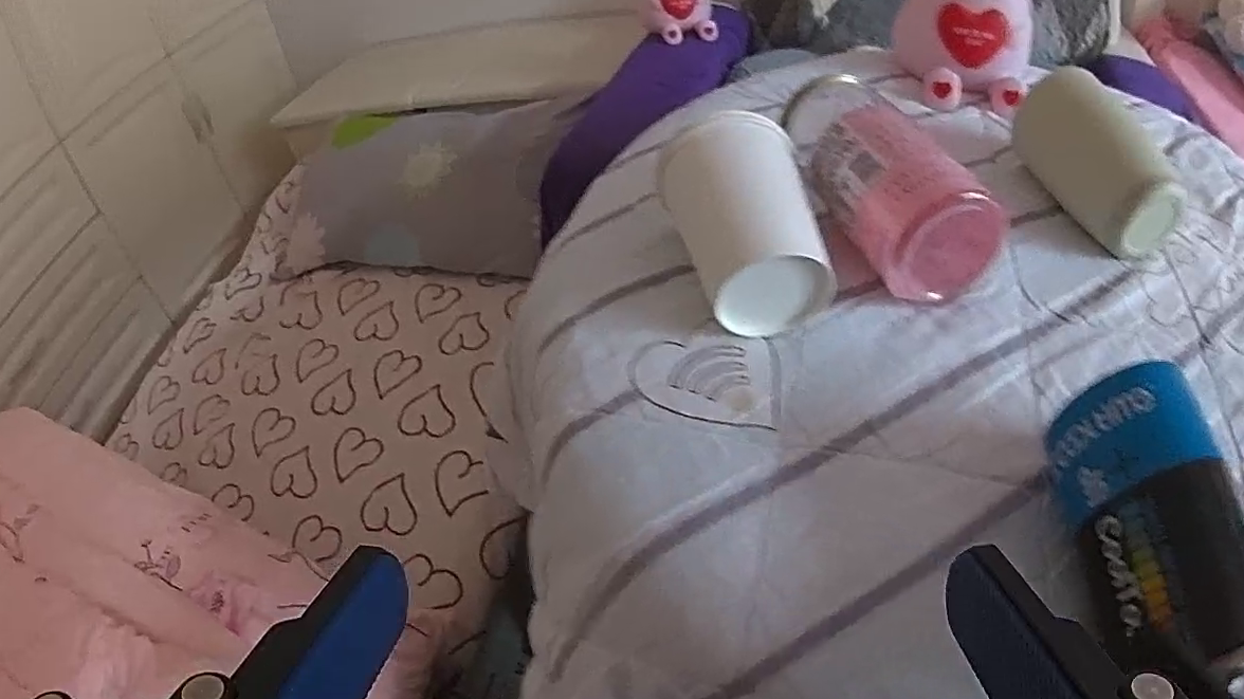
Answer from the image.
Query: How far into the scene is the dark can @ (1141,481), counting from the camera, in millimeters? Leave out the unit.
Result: 166
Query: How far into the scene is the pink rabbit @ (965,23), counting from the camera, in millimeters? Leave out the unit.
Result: 405
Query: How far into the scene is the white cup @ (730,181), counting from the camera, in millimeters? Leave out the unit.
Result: 283
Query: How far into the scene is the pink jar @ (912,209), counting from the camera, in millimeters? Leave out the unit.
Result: 265
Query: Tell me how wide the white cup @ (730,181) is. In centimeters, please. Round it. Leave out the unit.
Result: 6
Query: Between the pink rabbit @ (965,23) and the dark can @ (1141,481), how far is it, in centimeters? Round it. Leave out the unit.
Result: 38
